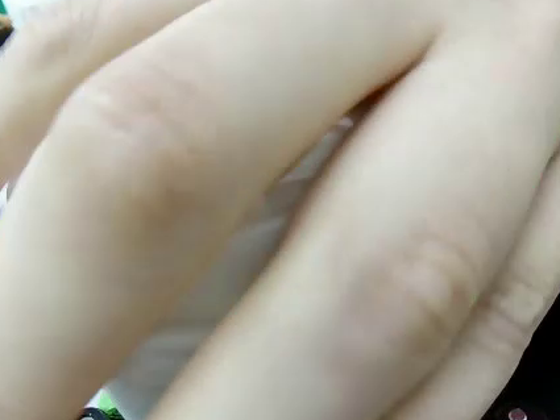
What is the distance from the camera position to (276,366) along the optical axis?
5.0 cm

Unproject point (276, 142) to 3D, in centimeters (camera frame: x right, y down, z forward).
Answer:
(0.0, -0.7, 5.2)

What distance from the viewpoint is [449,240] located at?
5.2 centimetres

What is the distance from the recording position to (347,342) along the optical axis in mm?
50

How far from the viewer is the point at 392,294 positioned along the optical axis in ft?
0.17

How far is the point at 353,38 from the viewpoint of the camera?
5.5cm

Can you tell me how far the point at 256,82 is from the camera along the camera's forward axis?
5.1 centimetres

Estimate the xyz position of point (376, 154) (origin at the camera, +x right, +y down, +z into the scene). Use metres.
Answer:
(0.011, -0.006, 0.055)

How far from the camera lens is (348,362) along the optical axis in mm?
50

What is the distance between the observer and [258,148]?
0.05 meters

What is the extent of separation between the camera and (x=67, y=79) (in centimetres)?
6.6
